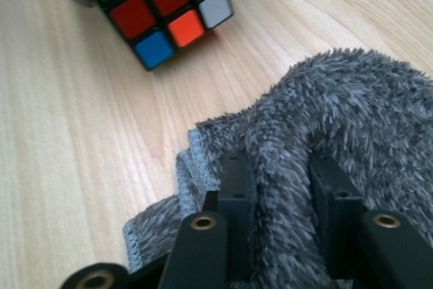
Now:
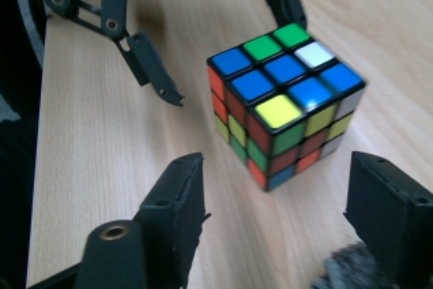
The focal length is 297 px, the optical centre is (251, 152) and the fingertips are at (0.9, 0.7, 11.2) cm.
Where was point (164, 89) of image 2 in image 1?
out of view
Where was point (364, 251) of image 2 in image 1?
[228, 120]
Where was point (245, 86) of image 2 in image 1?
out of view
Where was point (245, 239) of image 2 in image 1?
[122, 131]
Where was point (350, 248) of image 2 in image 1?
[216, 118]
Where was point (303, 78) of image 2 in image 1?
out of view
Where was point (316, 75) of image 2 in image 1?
out of view
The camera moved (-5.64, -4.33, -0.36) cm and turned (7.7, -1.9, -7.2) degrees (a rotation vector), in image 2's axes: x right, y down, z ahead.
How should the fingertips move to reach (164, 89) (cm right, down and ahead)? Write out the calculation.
Same point in image 1: out of view, so can't triangulate
Depth ≈ 14.6 cm
Right of the camera = (x - centre x) × depth / focal length = (164 - 251) × 14.6 / 297 = -4.3 cm
Down from the camera = (y - centre y) × depth / focal length = (89 - 152) × 14.6 / 297 = -3.1 cm
From the fingertips = (right, down, depth) - fingertips = (-4.3, -3.1, 14.6) - (0.9, 0.7, 11.2) = (-5.2, -3.8, 3.4) cm
Between the fingers? no
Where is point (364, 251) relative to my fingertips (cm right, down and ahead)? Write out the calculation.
Same point in image 1: (228, 120)
Lens distortion: small
Without the rotation = (228, 120) rotated by (-7.7, 1.9, 7.2) degrees = (240, 158)
Parallax in x = 240 - 364 = -124 px
Pixels from centre = 240 - 251 = -11 px
Depth = (focal length × move right - pixels from centre × move ahead) / parallax = (297 × (-5.64) - (-11) × (-0.36)) / (-124) = (-1675.08 - 3.96) / (-124) = -1679.04 / (-124) = 13.5 cm
Right of the camera = (x - centre x) × depth / focal length = (364 - 251) × 13.5 / 297 = 5.1 cm
Down from the camera = (y - centre y) × depth / focal length = (251 - 152) × 13.5 / 297 = 4.5 cm
From the fingertips = (right, down, depth) - fingertips = (5.1, 4.5, 13.5) - (0.9, 0.7, 11.2) = (4.2, 3.8, 2.3) cm
Between the fingers? no
